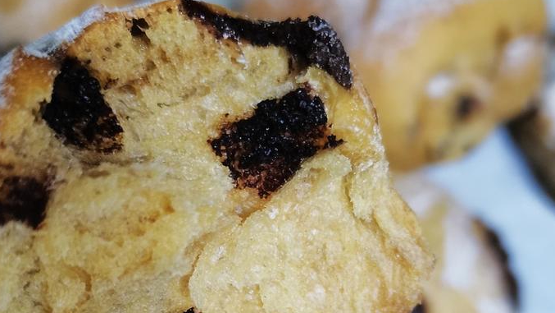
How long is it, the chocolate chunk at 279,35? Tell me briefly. Looks like 2.4 cm.
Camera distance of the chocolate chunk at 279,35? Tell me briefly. Approximately 16.0 cm.
